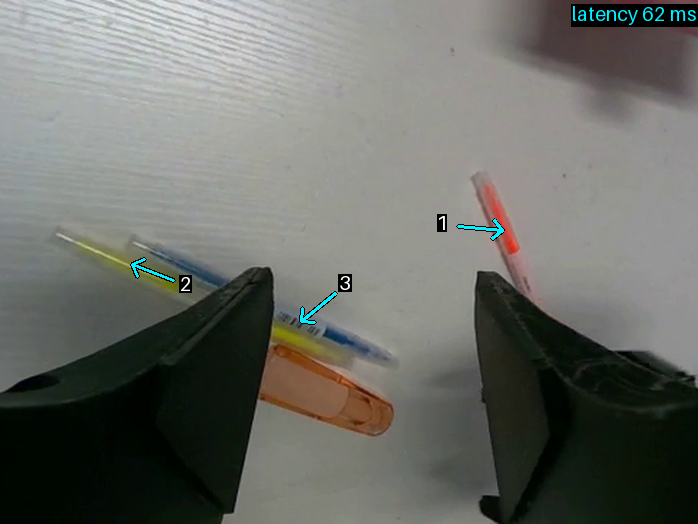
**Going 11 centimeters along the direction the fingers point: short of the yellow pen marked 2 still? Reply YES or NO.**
NO

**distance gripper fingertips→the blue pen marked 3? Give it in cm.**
14 centimeters

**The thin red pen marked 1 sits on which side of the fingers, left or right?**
Right

